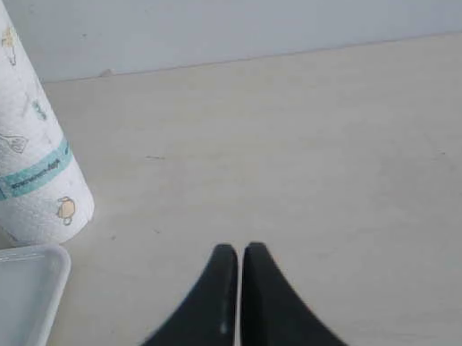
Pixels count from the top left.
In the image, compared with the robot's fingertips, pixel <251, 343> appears lower.
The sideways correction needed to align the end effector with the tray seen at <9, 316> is 17.6 cm to the left.
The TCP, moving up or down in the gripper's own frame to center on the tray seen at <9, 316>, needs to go 16.0 cm down.
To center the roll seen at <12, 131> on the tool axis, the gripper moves 16.9 cm to the left and 2.6 cm down.
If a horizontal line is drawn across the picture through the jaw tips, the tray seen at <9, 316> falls below it.
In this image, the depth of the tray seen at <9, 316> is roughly 34.0 cm.
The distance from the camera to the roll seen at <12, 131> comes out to 33.1 cm.
